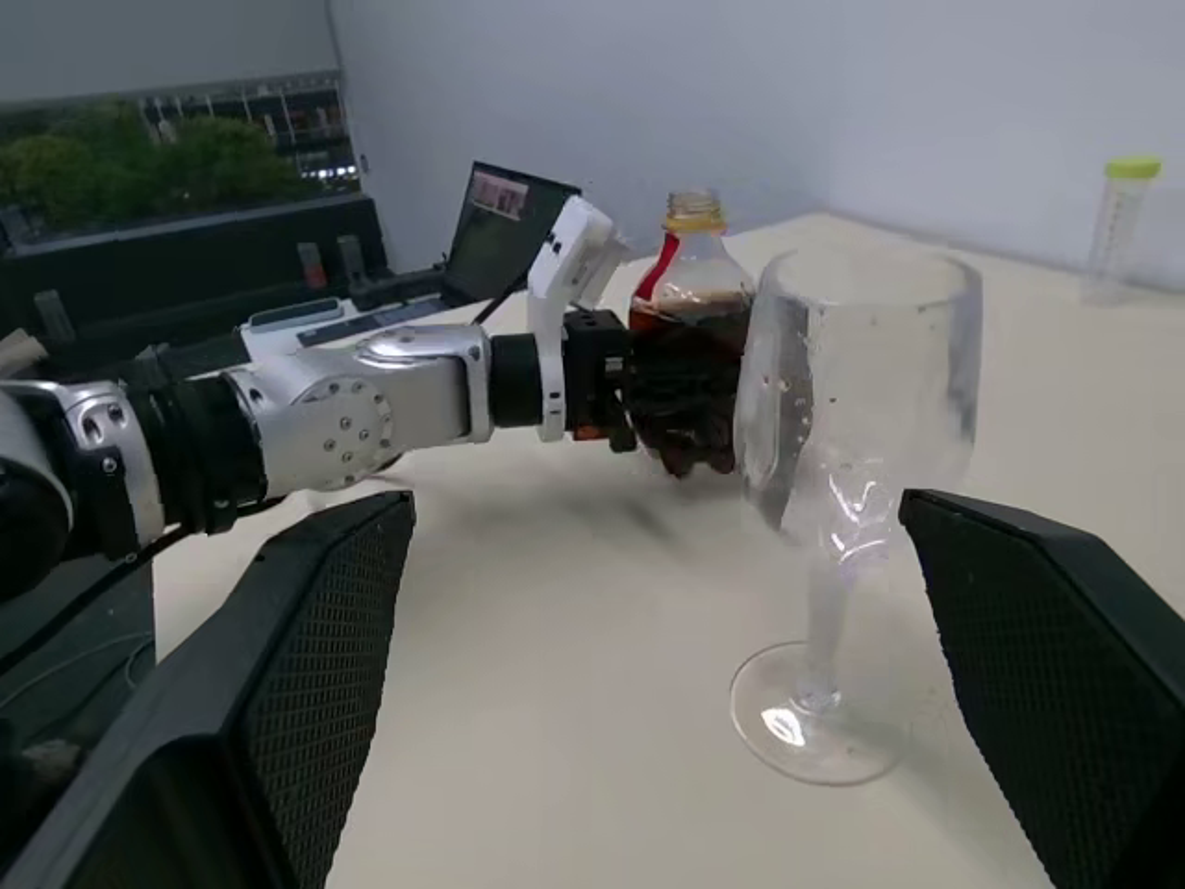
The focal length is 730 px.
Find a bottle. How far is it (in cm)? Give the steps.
Pixel: (691, 326)
Edge pixels: (672, 472), (703, 192)
Size in the image = √((703 − 672)² + (472 − 192)²) = 282 px
True size ≈ 14.9 cm
Distance from the camera = focal length × true size / size in the image = 730 × 14.9 / 282 = 38.6 cm
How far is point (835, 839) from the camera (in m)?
0.241
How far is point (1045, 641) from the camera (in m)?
0.072
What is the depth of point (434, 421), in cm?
35.5
